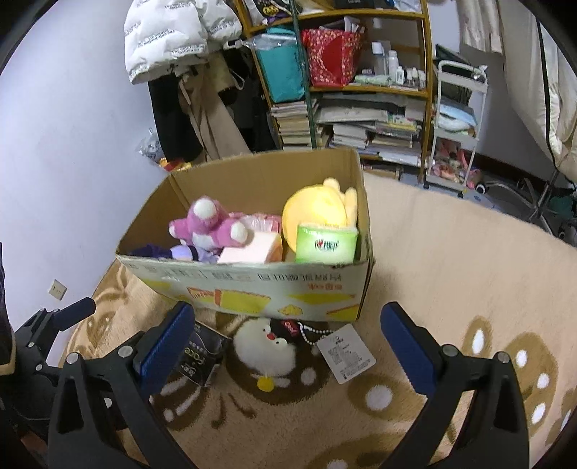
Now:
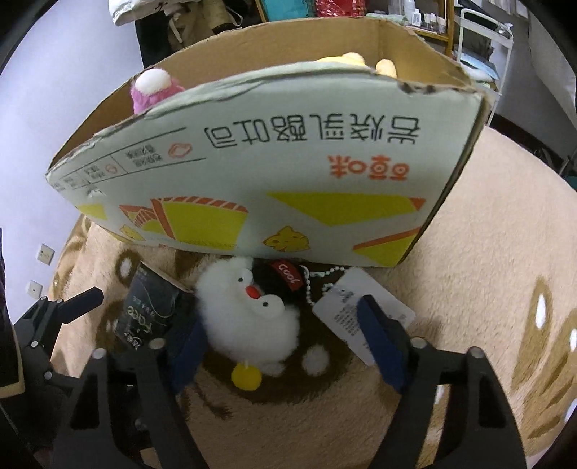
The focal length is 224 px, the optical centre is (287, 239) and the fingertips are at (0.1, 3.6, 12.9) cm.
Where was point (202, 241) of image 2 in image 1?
[238, 308]
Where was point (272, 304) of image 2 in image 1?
[281, 342]
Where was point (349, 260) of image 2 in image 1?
[325, 319]
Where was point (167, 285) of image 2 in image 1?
[216, 334]
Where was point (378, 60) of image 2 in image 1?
[347, 186]
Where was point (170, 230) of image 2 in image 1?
[218, 302]
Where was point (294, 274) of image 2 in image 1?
[294, 327]
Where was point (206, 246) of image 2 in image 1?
[240, 311]
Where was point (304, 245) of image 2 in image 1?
[300, 312]
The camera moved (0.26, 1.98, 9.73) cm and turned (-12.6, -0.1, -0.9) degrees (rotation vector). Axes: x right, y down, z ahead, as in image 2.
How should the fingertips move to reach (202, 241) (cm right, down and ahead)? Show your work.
Same point in image 1: (238, 308)
Lens distortion: small
With the camera's turn undone = (238, 308) rotated by (12.6, 0.1, 0.9) degrees = (240, 256)
Parallax in x = 240 − 202 = 38 px
Pixels from centre = 240 − 287 = -47 px
Depth = (focal length × move right − pixels from centre × move ahead) ÷ parallax = (224 × 0.26 − (-47) × 9.73) ÷ 38 = (58.24 − (-457.31)) ÷ 38 = 515.55 ÷ 38 = 13.6 cm
Right of the camera ≈ -5.5 cm
Down from the camera ≈ 0.1 cm
From the fingertips = (right, down, depth) − fingertips = (-5.5, 0.1, 13.6) − (0.1, 3.6, 12.9) = (-5.6, -3.5, 0.7) cm
Between the fingers? no
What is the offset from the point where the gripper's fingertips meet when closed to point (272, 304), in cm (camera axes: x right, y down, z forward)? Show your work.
Same point in image 1: (281, 342)
Lens distortion: too large to triangulate
Estimated depth ≈ 11.4 cm
Right of the camera = (x − centre x) × depth ÷ focal length = (272 − 287) × 11.4 ÷ 224 = -0.8 cm
Down from the camera = (y − centre y) × depth ÷ focal length = (304 − 239) × 11.4 ÷ 224 = 3.3 cm
From the fingertips = (right, down, depth) − fingertips = (-0.8, 3.3, 11.4) − (0.1, 3.6, 12.9) = (-0.9, -0.3, -1.5) cm
Between the fingers? yes
